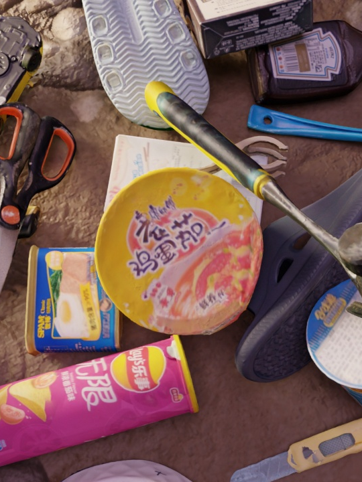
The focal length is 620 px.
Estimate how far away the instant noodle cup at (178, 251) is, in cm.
54.8
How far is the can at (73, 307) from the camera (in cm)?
57.9
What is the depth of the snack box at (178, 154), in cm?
62.4
